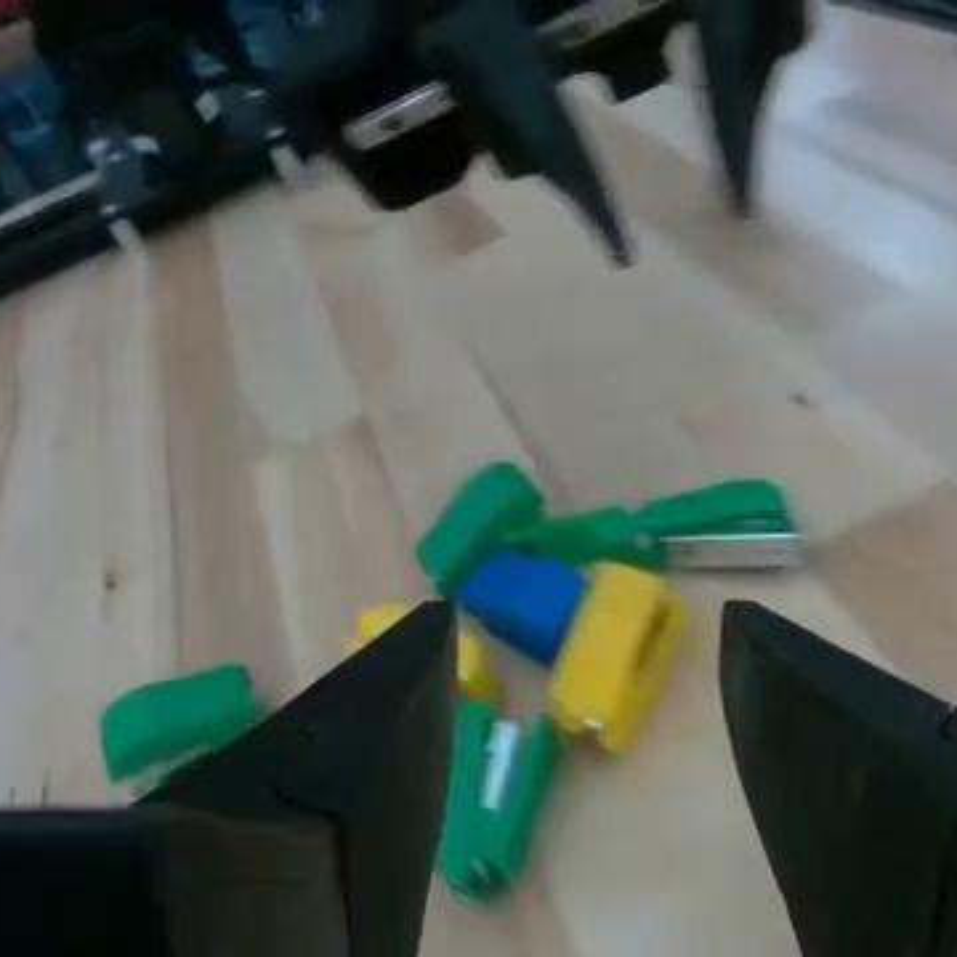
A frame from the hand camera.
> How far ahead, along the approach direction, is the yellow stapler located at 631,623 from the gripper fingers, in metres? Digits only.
0.073
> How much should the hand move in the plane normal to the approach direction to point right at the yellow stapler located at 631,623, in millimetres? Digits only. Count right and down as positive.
15, 38
